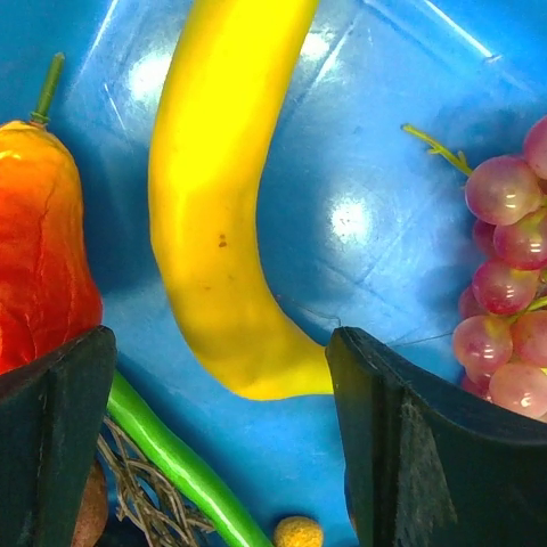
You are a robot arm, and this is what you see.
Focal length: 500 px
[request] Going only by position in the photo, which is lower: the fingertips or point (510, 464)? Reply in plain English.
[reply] Point (510, 464) is lower in the photo.
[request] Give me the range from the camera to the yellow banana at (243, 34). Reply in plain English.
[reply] I'd say 4 inches.
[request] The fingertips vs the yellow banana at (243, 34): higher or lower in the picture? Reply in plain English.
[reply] The fingertips are lower in the picture.
